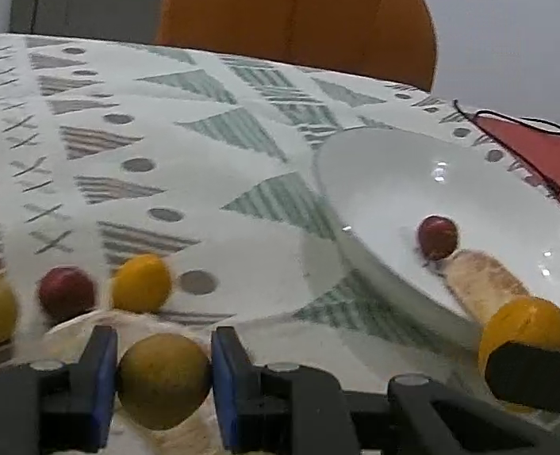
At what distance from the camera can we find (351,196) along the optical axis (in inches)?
13.59

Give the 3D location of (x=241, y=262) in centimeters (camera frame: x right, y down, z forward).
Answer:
(-1.9, 1.7, 28.9)

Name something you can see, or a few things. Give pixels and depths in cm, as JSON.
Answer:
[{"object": "brownish-green round fruit", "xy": [162, 378], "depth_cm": 12.5}, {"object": "plate", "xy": [362, 170], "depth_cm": 36.6}, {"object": "red fruit", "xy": [67, 291], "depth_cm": 21.4}]

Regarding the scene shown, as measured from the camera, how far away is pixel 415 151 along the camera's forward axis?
40.1 cm

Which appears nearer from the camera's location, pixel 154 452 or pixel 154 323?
pixel 154 452

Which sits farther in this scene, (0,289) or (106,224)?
(106,224)

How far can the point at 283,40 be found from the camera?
84.0 cm

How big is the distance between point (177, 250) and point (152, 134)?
108 mm

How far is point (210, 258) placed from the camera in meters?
0.284

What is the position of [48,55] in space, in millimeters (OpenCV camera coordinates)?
(-182, -138, 431)

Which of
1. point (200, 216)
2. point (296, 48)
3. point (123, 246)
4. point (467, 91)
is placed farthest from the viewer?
point (467, 91)

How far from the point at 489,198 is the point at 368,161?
10.0cm

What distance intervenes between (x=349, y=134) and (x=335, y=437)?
304 mm

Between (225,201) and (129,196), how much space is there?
55 millimetres

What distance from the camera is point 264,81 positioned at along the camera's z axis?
1.691 feet

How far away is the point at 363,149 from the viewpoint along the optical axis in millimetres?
374

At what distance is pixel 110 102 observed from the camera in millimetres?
381

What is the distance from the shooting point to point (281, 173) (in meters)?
0.371
